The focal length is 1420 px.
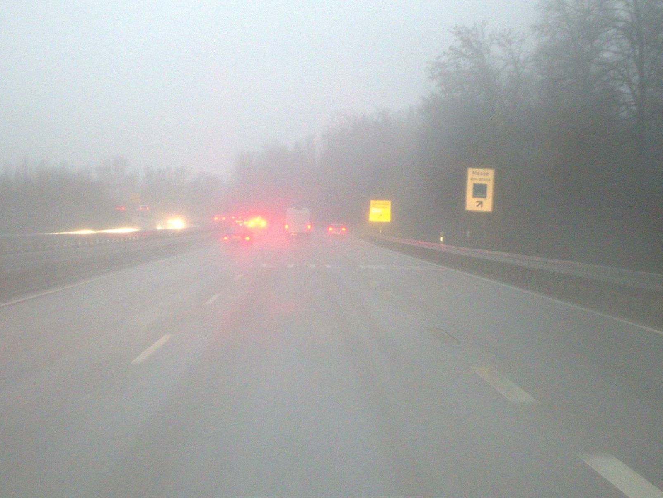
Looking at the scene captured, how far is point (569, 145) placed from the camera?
201 feet

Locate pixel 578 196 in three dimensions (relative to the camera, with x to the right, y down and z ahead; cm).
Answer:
(1064, -226, 6129)

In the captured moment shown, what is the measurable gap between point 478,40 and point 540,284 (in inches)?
424

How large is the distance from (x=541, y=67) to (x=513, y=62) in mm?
1234

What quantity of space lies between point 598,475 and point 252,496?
2328 mm

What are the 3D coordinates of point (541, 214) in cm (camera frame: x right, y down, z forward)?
(908, -150, 6153)

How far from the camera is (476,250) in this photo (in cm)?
6190

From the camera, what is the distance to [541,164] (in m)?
61.4

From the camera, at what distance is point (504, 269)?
203ft

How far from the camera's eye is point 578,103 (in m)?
61.0

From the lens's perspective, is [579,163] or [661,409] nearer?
[661,409]

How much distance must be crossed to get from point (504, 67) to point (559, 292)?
9.90 meters

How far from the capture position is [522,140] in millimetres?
61512

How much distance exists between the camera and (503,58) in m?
61.3

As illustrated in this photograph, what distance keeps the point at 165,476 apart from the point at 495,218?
5409cm

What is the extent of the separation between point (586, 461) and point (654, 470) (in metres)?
0.43

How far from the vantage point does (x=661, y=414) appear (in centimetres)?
1210

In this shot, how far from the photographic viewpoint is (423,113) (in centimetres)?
6178

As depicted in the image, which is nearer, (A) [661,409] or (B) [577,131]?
(A) [661,409]

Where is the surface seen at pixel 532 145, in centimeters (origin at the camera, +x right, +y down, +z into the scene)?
(869, -444, 6148)

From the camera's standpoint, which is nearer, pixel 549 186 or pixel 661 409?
pixel 661 409
